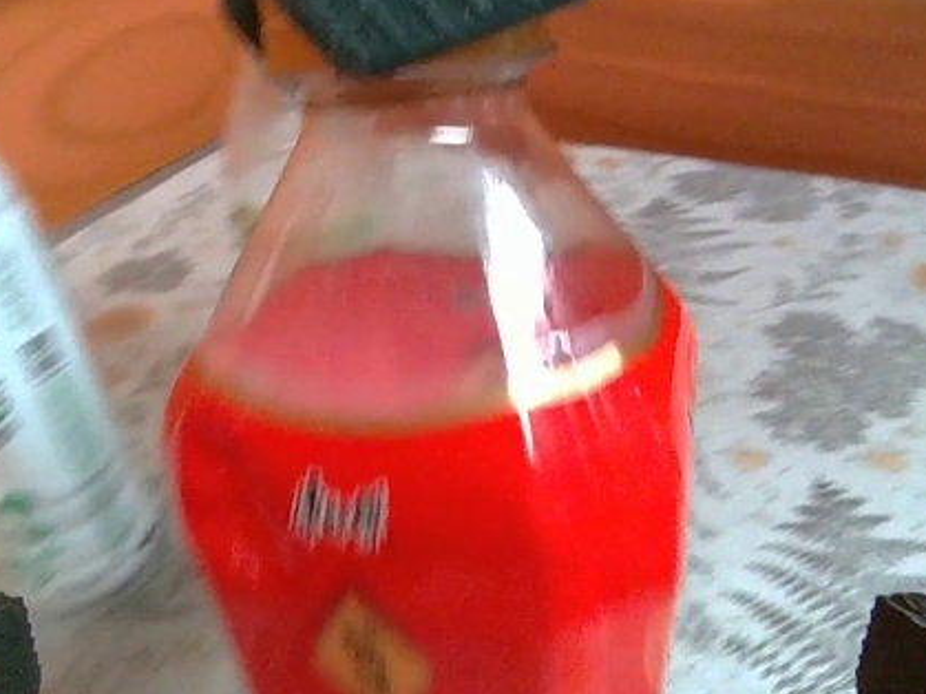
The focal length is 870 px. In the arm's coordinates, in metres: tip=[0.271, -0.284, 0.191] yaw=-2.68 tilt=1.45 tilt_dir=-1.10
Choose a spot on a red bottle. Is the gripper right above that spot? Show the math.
Red bottle: pixel (432, 403)
Spot straight below the gripper: (445, 637)
Gap right in the image ≈ 0.000 m
Gap up in the image ≈ 0.001 m
Image right, in the arm's axes = (cos(yaw), sin(yaw)) = (cos(-2.68), sin(-2.68)) = (-0.895, -0.445)
Image up, in the arm's axes = (-sin(yaw), cos(yaw)) = (0.445, -0.895)
Move = gap right × image right + gap up × image up = 0.000 × (-0.895, -0.445) + 0.001 × (0.445, -0.895) = (0.000, -0.001) m
Goal = tip + move = (0.271, -0.284) + (0.000, -0.001) = (0.271, -0.285) m
Distance to move = √(0.000² + (-0.001)²) = 0.001 m
Lined up (within 0.02 m)? 0.001 < 0.02, so yes
